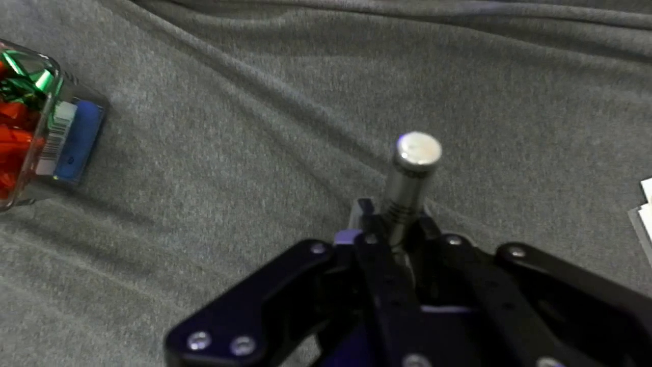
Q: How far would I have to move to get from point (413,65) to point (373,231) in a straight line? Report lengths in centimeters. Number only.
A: 23.1
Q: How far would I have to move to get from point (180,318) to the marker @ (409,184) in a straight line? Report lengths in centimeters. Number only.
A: 27.1
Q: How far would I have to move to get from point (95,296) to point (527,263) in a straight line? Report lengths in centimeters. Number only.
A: 33.7
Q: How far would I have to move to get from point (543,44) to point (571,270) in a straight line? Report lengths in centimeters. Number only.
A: 27.7
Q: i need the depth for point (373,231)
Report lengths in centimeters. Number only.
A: 13.5
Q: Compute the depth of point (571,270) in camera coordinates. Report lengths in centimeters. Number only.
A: 11.1
